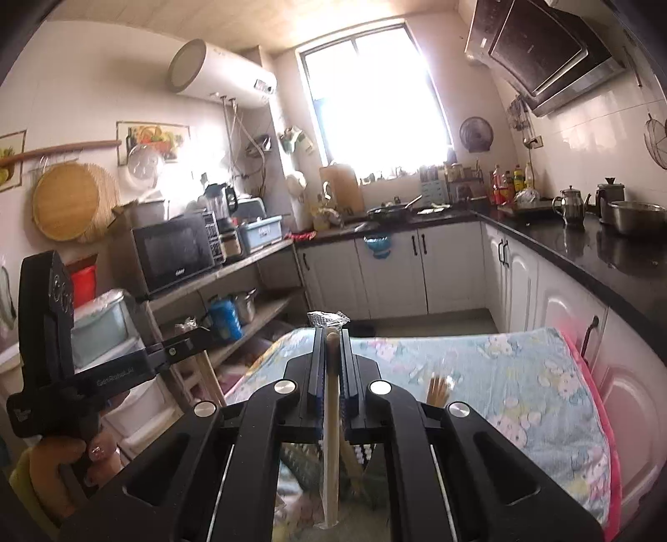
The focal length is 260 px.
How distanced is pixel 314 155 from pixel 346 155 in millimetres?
284

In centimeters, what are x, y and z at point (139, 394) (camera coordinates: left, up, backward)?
(70.3, -44.0, -66.1)

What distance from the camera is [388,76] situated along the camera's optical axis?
1.770 m

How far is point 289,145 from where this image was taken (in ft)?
6.519

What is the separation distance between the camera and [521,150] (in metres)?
1.370

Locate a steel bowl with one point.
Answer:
(636, 215)

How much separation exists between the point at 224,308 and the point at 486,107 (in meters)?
2.376

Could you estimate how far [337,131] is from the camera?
2.108 metres

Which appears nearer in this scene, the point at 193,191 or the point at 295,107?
the point at 193,191

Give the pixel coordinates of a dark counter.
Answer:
(605, 254)

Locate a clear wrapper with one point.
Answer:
(332, 425)

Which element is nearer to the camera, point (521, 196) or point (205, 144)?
point (521, 196)

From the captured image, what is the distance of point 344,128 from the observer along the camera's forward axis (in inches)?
81.75

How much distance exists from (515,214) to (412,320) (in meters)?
1.058

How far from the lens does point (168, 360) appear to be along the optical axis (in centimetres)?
14.4

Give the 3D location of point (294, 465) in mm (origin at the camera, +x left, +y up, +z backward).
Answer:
(46, -238, -253)

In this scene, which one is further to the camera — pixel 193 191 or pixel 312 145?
pixel 312 145

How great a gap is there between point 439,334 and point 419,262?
1.581 feet

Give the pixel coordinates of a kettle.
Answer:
(573,207)

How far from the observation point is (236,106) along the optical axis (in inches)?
62.40

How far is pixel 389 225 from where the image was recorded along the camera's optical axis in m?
1.598
